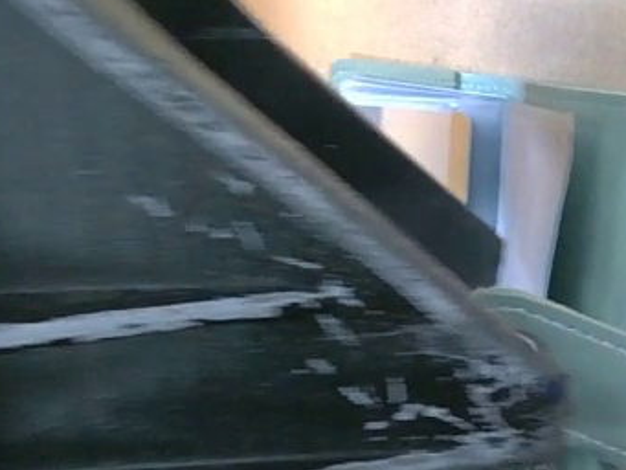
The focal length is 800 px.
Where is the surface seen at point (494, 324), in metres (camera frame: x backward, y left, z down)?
(-0.093, -0.021, 0.011)

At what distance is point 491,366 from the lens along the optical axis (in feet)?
0.304

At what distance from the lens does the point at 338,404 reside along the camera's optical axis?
0.095 metres

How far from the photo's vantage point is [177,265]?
0.300 ft

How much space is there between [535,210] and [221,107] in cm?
8.8

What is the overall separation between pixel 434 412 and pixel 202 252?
32mm

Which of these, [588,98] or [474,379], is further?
[588,98]

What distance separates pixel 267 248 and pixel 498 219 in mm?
102

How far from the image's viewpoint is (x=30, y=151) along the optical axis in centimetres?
8.8

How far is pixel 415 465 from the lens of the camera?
3.71 inches

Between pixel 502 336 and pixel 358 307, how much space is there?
17mm

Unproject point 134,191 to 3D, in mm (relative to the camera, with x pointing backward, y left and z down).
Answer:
(-89, 18, -4)

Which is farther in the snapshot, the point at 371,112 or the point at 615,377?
the point at 371,112

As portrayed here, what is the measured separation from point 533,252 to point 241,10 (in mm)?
71

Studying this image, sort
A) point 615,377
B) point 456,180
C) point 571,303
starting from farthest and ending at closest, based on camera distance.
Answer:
point 456,180 → point 571,303 → point 615,377

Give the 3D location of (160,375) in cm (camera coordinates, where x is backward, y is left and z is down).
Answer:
(-9.4, 1.6, 1.6)

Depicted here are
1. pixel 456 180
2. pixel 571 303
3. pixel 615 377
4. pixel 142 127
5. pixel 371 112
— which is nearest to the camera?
pixel 142 127

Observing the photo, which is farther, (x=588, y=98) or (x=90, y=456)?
(x=588, y=98)

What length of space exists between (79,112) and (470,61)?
0.481ft

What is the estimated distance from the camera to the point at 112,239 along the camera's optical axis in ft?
0.297

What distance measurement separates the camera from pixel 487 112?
191 mm

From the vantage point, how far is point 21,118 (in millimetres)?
88

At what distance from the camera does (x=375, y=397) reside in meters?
0.094
